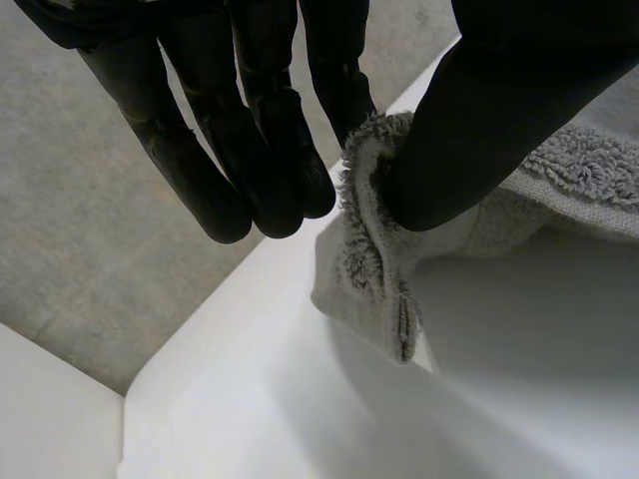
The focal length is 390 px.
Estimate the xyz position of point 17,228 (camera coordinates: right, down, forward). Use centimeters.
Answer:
(-37.7, -1.8, 48.3)

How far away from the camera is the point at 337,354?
1.017 feet

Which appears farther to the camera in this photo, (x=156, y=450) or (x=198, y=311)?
(x=198, y=311)

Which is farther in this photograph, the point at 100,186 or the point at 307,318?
the point at 100,186

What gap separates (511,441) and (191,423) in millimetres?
308

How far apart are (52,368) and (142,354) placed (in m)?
0.115

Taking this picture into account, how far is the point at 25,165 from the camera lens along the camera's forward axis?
1.559ft

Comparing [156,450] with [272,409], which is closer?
[272,409]

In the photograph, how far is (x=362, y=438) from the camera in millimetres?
240

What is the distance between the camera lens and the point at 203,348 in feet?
1.586

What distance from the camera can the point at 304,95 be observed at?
61.0 centimetres

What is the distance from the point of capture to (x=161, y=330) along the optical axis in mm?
582

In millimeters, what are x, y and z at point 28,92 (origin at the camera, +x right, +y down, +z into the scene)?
(-349, -180, 465)

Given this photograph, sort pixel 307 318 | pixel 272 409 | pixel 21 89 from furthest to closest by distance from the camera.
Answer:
pixel 21 89 > pixel 307 318 > pixel 272 409

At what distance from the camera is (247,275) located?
1.830ft

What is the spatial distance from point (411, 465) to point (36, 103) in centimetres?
55.3

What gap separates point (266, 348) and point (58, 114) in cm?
38.9

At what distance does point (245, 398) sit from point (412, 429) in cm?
18.4

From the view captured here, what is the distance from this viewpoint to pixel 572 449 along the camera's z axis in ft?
0.540

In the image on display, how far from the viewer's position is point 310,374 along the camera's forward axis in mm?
319

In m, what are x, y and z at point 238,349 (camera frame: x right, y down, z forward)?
(-0.090, 0.117, 0.426)

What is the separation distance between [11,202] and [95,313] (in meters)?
0.175

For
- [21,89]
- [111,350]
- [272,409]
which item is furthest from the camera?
[111,350]
